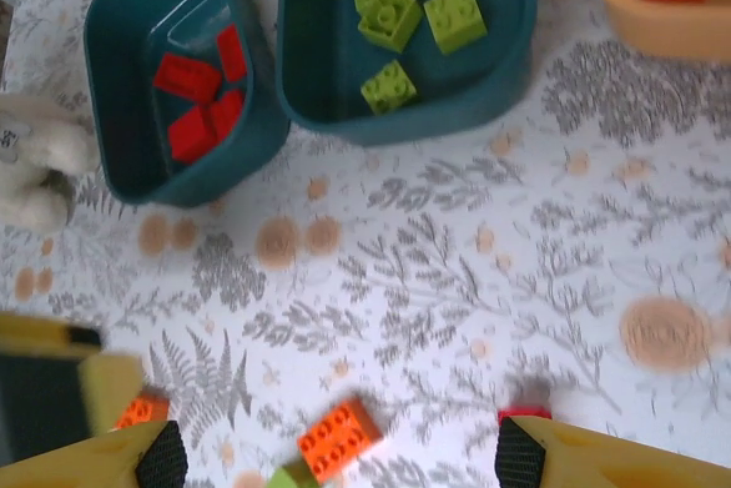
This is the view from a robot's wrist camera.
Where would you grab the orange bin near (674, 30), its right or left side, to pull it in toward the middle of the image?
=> Left
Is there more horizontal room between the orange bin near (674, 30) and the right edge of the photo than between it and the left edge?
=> No
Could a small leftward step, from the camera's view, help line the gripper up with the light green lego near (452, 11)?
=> No
